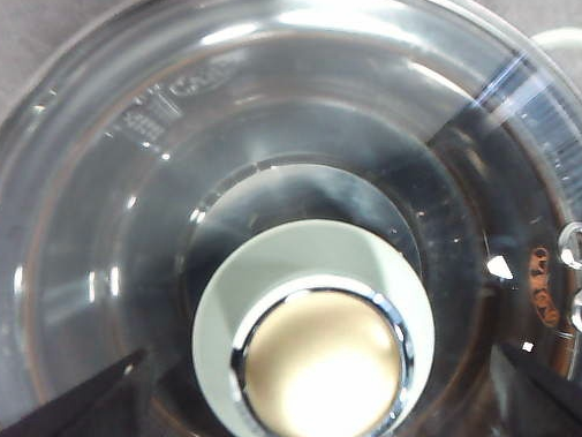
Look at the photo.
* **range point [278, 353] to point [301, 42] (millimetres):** 119
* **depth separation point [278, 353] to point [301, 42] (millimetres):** 69
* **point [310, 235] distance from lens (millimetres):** 141
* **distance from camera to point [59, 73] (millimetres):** 178
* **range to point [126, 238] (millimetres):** 258
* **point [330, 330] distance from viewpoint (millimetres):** 126
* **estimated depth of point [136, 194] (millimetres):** 249
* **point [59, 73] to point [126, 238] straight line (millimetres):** 98
